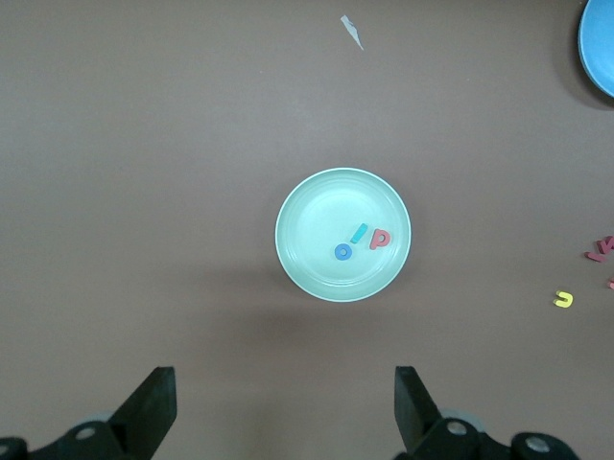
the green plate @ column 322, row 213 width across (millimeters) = 196
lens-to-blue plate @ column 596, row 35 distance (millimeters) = 527
